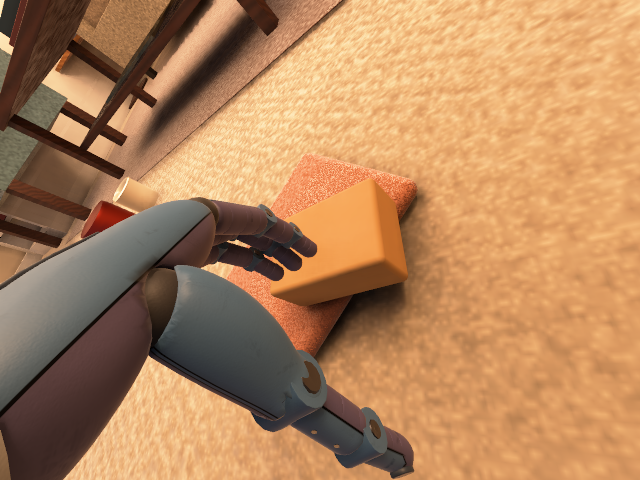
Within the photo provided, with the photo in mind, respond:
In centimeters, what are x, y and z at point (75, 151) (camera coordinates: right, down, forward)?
(-114.7, -41.5, 135.0)

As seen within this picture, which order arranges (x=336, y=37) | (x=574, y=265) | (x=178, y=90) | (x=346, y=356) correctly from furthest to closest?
(x=178, y=90)
(x=336, y=37)
(x=346, y=356)
(x=574, y=265)

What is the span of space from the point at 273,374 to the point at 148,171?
1.32 metres

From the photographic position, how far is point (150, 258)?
0.268ft

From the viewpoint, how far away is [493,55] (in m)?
0.33

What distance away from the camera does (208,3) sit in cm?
203.8

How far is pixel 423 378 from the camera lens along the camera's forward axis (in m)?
0.25

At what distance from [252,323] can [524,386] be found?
8.52 inches

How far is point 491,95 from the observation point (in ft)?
1.02

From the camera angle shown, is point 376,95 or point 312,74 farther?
point 312,74

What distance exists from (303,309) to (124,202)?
0.85 m

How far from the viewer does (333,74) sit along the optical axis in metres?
0.55

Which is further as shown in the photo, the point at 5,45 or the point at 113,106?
the point at 5,45

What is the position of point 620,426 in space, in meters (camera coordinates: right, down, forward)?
(0.177, 0.110, 0.170)

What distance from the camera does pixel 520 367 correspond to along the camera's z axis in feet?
0.69

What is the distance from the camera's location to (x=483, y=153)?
29.2cm

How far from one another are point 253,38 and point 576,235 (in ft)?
3.55

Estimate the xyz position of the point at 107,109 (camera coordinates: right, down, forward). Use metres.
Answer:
(-0.867, -0.533, 1.174)

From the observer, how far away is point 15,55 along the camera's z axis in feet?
3.06

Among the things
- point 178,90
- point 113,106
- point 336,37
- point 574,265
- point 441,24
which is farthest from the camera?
point 178,90

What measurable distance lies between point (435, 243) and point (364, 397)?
163mm

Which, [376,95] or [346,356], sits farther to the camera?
[376,95]

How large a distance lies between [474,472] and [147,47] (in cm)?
142.0
